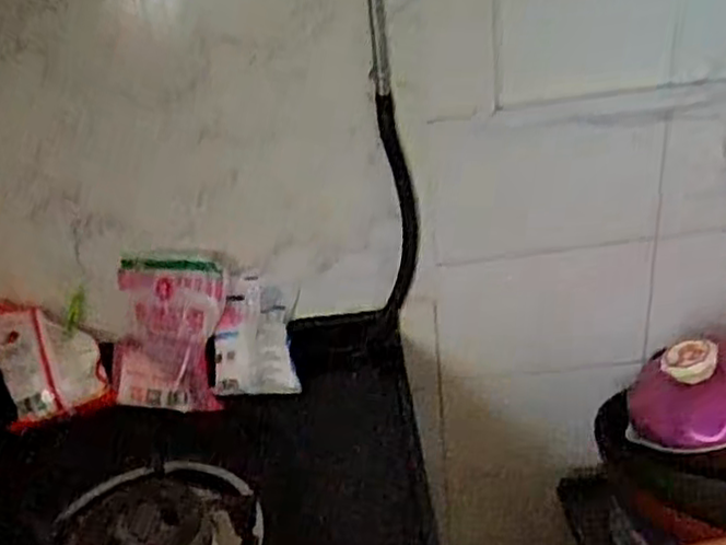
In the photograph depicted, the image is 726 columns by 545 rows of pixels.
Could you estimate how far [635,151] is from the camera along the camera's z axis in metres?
1.01

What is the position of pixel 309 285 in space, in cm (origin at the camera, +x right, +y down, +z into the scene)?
(-7.7, 1.8, 112.2)

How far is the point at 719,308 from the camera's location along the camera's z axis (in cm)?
114.6

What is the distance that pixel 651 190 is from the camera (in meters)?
1.04

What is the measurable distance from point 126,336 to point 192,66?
386 mm

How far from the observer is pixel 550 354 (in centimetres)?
119.5

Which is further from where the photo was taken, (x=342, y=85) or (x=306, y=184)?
(x=306, y=184)

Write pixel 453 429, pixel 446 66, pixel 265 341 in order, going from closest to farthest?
pixel 446 66, pixel 265 341, pixel 453 429

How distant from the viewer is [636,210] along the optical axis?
1060mm

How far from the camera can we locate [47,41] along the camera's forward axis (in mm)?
1050

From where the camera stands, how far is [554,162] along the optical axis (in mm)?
1042

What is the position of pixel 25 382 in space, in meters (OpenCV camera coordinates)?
(-0.458, 0.149, 1.052)

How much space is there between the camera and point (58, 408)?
103.8cm

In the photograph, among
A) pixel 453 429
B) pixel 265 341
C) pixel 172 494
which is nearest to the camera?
pixel 172 494

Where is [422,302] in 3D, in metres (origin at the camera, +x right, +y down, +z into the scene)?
(0.085, 0.043, 1.110)

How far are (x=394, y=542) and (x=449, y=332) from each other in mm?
347

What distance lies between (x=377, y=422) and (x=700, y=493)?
0.46 meters

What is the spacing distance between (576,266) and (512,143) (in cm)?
21.0

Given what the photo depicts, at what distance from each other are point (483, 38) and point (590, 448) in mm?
673

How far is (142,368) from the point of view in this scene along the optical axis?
1040 millimetres

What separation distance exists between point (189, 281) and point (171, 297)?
3.4cm

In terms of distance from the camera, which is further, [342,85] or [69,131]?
[69,131]
